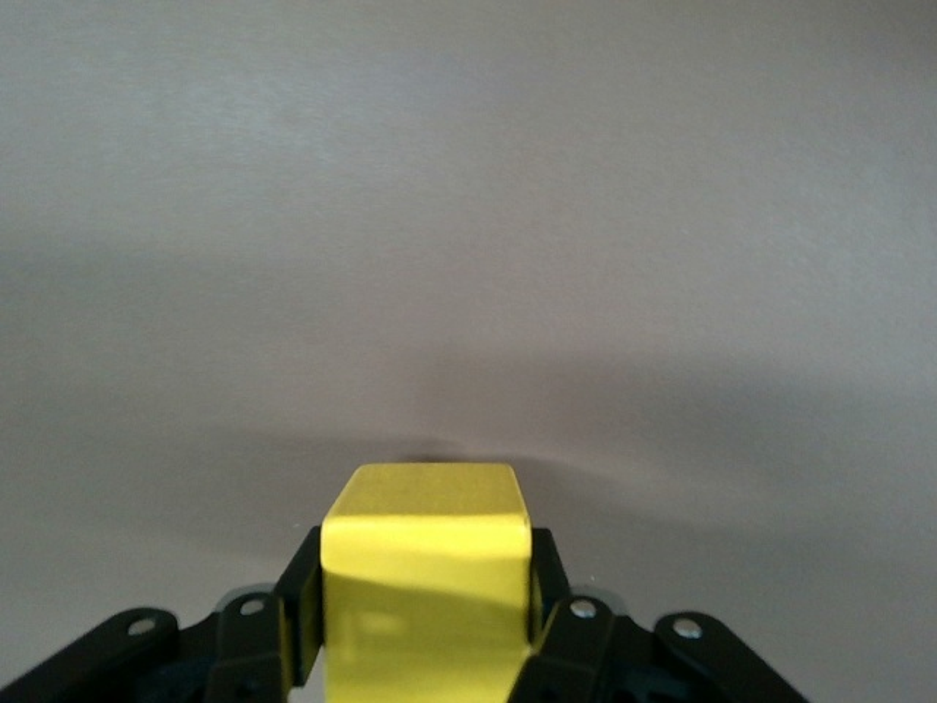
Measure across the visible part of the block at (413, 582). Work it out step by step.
Physical size ≈ 4.7 cm
Edge pixels: (324, 582), (529, 582)
Size in the image = 529 - 324 = 205 px
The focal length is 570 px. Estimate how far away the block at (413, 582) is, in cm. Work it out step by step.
Depth = focal length * physical size / size in the image = 570 * 4.7 / 205 = 13.1 cm
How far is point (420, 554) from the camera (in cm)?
12.9
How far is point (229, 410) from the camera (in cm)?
20.9
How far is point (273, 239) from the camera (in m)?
0.20
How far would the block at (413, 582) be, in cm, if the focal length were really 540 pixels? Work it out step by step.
Depth = focal length * physical size / size in the image = 540 * 4.7 / 205 = 12.4 cm
